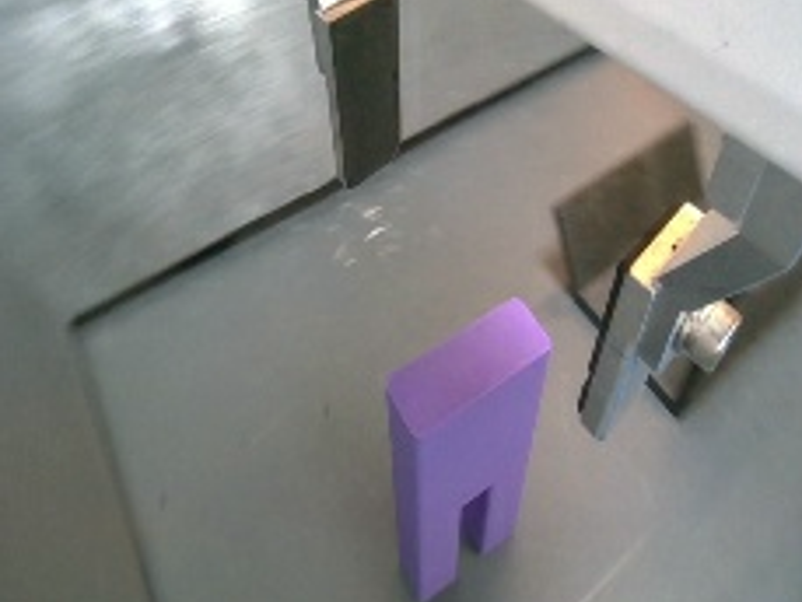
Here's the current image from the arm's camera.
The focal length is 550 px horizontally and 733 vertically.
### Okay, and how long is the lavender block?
Approx. 4.1 in

